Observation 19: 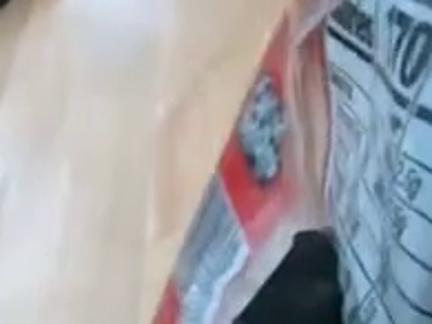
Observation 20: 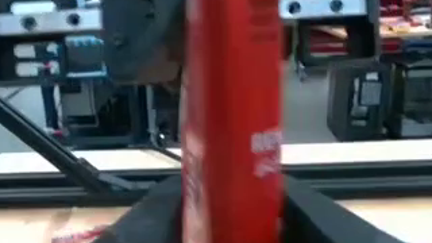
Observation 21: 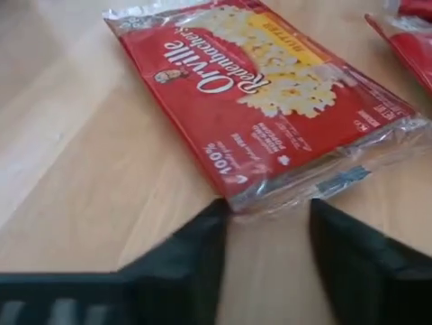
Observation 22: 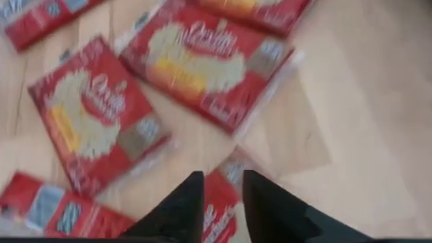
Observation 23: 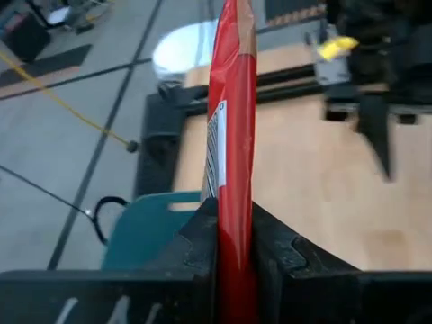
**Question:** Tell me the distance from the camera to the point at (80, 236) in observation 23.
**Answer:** About 167.9 centimetres.

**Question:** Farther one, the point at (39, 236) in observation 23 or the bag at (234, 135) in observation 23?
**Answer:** The point at (39, 236) in observation 23.

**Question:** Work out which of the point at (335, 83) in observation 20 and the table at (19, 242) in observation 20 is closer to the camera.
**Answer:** The table at (19, 242) in observation 20.

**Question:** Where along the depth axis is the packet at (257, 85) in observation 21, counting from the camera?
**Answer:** About 12.6 centimetres.

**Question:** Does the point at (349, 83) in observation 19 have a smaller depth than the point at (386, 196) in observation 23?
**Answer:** Yes.

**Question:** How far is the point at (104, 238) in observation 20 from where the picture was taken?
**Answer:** About 7.0 centimetres.

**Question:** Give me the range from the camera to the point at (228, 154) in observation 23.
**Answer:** About 8.4 centimetres.

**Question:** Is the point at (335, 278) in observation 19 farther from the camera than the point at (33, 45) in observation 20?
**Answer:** No.

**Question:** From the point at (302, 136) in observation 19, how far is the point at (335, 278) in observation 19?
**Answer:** About 3.2 centimetres.

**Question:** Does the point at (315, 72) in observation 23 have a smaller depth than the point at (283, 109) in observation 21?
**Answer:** No.

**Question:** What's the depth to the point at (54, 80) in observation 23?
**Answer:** About 310.0 centimetres.

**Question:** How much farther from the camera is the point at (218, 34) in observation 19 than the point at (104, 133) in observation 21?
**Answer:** 13.6 centimetres.

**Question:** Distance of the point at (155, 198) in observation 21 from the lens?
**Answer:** About 10.9 centimetres.

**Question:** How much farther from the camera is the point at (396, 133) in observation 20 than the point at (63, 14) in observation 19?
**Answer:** 230.3 centimetres.

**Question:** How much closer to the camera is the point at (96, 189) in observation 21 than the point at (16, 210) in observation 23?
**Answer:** 190.9 centimetres.

